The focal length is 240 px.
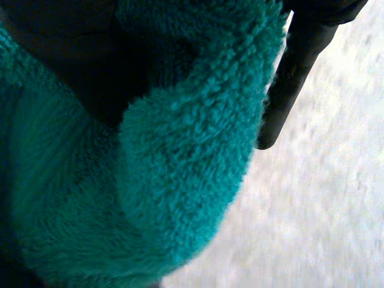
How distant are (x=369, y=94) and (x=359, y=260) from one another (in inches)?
15.81

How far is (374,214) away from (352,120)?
9.10 inches

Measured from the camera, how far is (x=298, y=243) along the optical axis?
0.528 metres

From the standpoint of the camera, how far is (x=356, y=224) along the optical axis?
55.4 cm

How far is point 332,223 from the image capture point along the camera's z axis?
0.544m

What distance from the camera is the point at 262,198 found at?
52.1cm

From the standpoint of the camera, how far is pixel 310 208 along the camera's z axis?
538mm

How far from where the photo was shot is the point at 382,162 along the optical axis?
57.5 centimetres

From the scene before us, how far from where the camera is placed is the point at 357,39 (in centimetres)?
58.6

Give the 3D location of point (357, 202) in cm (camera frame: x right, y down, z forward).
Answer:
(39.9, 14.3, 55.8)

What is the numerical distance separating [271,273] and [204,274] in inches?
5.95

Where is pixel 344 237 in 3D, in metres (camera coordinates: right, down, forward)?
(0.360, 0.223, 0.547)

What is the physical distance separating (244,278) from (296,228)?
0.159 m

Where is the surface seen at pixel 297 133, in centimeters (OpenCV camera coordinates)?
(24.8, -1.8, 54.3)

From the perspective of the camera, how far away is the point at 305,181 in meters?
0.540

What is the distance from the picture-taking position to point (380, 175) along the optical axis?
1.876ft

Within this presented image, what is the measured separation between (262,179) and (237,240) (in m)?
0.144

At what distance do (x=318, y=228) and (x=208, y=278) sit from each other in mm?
276
